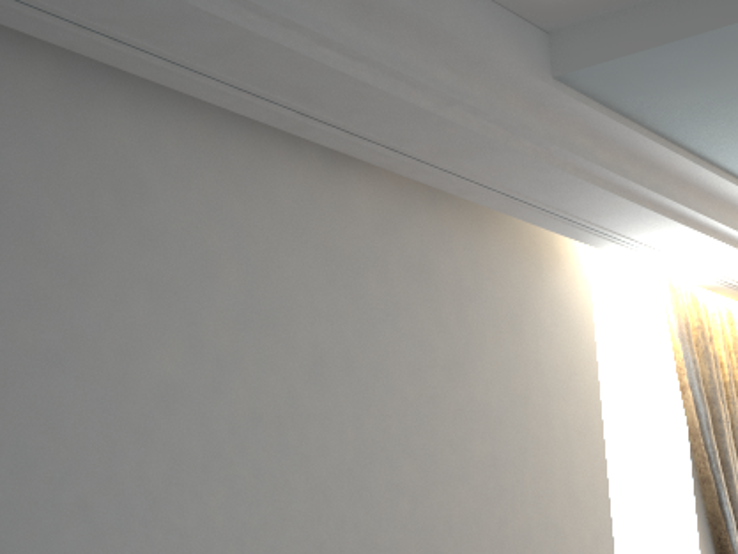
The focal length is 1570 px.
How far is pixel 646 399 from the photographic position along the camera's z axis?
39.0 feet

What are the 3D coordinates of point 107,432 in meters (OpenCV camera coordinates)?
(-1.12, 0.67, 6.78)

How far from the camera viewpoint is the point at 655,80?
8225 mm

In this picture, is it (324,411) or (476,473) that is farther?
(476,473)

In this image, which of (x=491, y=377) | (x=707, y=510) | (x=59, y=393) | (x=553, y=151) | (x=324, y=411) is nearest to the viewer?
(x=59, y=393)

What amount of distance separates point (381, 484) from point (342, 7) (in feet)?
8.66

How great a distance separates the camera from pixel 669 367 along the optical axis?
1182 centimetres

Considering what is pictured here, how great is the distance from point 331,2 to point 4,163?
1533 mm

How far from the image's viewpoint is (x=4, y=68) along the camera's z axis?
22.2ft

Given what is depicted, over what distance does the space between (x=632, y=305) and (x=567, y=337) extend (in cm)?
190

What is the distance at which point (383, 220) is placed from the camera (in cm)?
884

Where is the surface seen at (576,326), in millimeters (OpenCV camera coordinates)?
(1388, 329, 10481)

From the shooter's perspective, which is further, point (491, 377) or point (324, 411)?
point (491, 377)

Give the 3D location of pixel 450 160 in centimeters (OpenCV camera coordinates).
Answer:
(44, -62, 847)

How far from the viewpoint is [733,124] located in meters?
8.97

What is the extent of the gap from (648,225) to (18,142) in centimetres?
458

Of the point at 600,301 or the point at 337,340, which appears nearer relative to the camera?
the point at 337,340

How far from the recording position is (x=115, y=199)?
23.4 ft

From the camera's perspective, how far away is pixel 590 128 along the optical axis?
28.6 ft

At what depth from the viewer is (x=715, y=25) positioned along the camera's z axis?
760cm

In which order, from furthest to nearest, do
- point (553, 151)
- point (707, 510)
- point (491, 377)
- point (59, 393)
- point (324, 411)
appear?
point (707, 510) → point (491, 377) → point (553, 151) → point (324, 411) → point (59, 393)

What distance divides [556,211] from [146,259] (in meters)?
3.17

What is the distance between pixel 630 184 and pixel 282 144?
2267 mm
